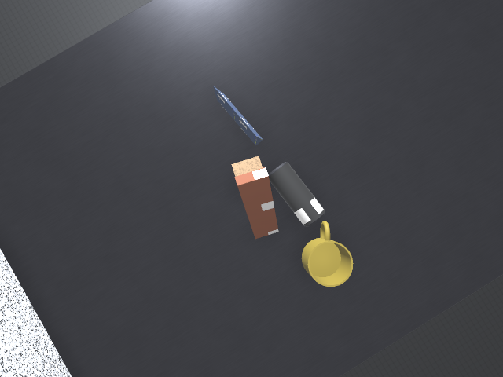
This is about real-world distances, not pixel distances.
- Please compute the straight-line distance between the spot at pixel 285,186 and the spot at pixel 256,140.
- approx. 10.9 centimetres
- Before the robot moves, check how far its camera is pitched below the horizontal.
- approx. 87°
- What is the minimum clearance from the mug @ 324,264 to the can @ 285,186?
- approx. 0.8 centimetres
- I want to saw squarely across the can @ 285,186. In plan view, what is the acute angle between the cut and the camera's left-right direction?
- approx. 42°
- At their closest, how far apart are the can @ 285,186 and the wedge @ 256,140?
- approx. 6.7 centimetres
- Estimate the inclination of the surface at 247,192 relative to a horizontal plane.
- approx. 62°
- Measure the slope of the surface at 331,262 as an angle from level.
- approx. 0°
